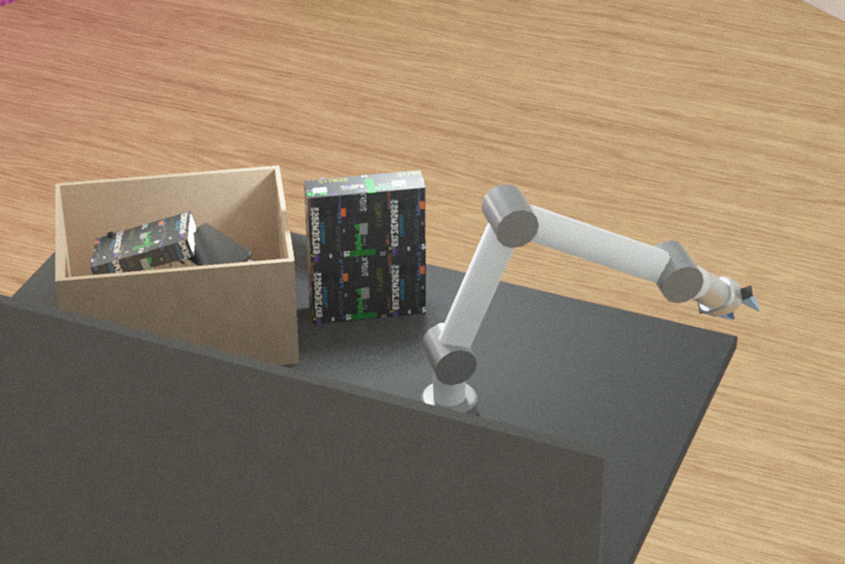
How far from the camera would you say the box at (366, 247) is?
3.77 m.
Camera-to-phone at (216, 248) range?
3.72 m.
From the camera's point of view, is the book at (145, 246) more than 7 m away? Write 1 for yes and 0 for no.
0
For the log: distance between the book at (145, 246) and the box at (366, 247)?
0.39 m.
Could you estimate how far the spot at pixel (224, 304) is from the camera?
3.66 m.
Given 4 m, is the spot at pixel (437, 258) nearer the camera than that? Write 1 for yes and 0 for no.
0
What depth would a depth sensor at the camera report for the spot at pixel (295, 222)?
5.72 m.
I want to know how far the spot at pixel (432, 249) is from the camera.
5.61 m.
